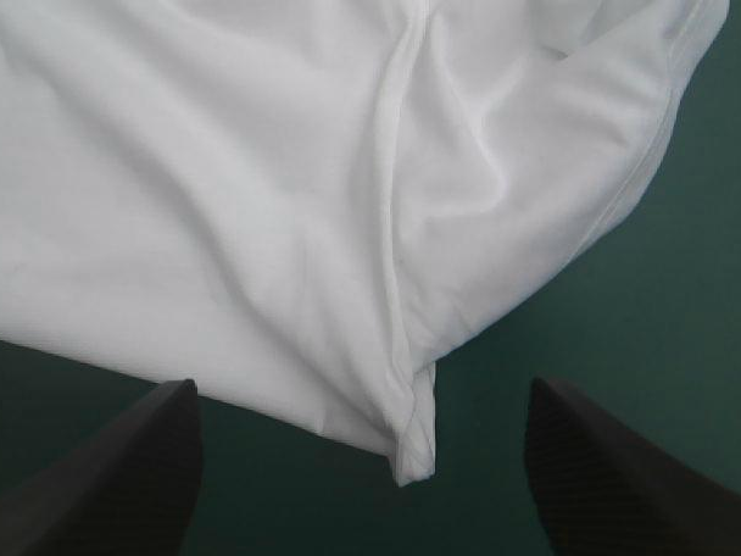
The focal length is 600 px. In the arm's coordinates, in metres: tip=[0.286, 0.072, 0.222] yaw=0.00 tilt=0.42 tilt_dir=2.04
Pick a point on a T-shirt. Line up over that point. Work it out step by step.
T-shirt: at (268, 183)
Spot straight below the gripper: (418, 341)
Gap right in the image ~ -0.068 m
Gap up in the image ~ 0.069 m
Image right, in the arm's axes = (cos(yaw), sin(yaw)) = (cos(0.00), sin(0.00)) = (1.000, 0.000)
Image up, in the arm's axes = (-sin(yaw), cos(yaw)) = (0.000, 1.000)
Move = gap right * image right + gap up * image up = -0.068 * (1.000, 0.000) + 0.069 * (0.000, 1.000) = (-0.068, 0.069) m
New position = tip + move = (0.286, 0.072) + (-0.068, 0.069) = (0.218, 0.141) m
Length of the move = sqrt((-0.068)**2 + 0.069**2) = 0.097 m
Already lined up (within 0.02 m)? 0.097 >= 0.02, so no
